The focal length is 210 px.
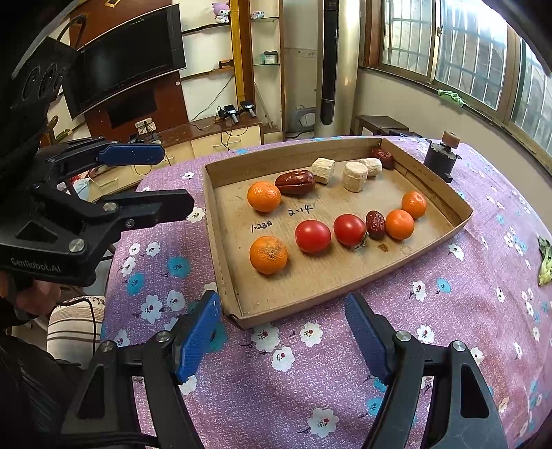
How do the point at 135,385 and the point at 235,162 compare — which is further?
the point at 235,162

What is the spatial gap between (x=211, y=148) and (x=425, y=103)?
1688 mm

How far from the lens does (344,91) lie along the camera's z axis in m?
1.437

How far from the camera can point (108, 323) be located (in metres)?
0.141

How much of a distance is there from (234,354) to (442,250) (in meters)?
0.246

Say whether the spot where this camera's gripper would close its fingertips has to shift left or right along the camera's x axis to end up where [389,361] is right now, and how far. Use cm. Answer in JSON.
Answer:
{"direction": "right", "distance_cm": 3.9}

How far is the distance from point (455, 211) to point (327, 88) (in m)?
1.774

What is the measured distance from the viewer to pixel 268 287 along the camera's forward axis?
0.587 ft

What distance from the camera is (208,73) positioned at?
54.57 inches

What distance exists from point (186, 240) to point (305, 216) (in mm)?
132

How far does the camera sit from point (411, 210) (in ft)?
0.720

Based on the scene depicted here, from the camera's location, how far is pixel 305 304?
14.4 centimetres

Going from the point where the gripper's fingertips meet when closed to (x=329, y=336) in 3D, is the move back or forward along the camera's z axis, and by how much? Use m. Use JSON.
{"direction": "forward", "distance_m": 0.020}

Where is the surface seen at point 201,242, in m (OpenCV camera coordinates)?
(-0.084, 0.004, 0.214)

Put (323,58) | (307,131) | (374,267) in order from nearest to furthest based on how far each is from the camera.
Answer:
(374,267) < (323,58) < (307,131)

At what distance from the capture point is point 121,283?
17.0cm

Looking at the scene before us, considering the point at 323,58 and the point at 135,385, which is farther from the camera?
the point at 323,58

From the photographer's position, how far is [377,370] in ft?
0.217

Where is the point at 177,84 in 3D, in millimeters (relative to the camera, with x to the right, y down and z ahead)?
(-924, -1359, 1338)

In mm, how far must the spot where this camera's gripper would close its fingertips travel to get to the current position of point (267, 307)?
45

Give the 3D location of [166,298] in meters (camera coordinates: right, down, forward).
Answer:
(-0.104, 0.054, 0.165)

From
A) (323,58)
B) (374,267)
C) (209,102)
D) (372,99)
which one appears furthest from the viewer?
(209,102)

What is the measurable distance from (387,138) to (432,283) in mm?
341

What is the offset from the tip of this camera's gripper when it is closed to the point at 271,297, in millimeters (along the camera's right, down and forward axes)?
(-10, 13, 44)

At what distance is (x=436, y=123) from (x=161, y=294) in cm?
164.0

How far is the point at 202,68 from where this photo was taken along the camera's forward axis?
1.327 meters

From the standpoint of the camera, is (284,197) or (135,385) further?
(284,197)
